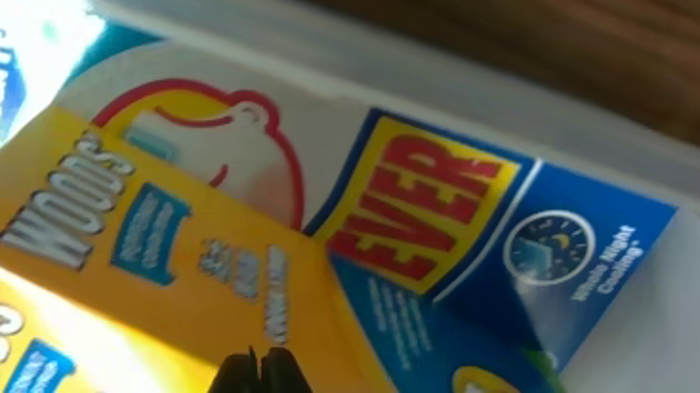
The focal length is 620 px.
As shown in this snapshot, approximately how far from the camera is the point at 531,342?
0.172 metres

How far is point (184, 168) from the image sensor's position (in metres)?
0.140

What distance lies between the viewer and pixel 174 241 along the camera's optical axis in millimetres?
117

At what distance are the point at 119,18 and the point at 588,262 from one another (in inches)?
4.92

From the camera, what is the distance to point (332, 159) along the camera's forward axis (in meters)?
0.144

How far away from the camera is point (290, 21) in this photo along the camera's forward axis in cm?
15.9

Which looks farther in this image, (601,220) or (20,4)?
(601,220)

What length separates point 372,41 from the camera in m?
0.165

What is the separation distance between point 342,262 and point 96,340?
7.0cm

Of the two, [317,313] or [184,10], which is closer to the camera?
[317,313]

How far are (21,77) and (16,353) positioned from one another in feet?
0.233

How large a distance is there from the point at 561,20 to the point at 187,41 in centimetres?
9.9

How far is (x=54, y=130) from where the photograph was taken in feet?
0.403

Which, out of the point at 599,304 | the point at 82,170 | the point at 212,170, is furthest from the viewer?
the point at 599,304

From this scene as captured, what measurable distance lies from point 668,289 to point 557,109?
5.3cm

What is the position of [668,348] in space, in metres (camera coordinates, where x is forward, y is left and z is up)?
(0.159, -0.074, -0.035)

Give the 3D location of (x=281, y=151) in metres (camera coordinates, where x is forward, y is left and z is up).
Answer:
(0.142, 0.016, 0.010)

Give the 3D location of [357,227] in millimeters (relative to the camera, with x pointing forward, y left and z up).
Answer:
(152, -1, -8)

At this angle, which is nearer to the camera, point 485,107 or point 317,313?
point 317,313

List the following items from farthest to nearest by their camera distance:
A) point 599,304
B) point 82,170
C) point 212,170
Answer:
point 599,304
point 212,170
point 82,170

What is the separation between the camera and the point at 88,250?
0.329 feet

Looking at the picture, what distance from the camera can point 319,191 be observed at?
14.7 cm

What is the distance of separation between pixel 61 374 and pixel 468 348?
0.094 metres
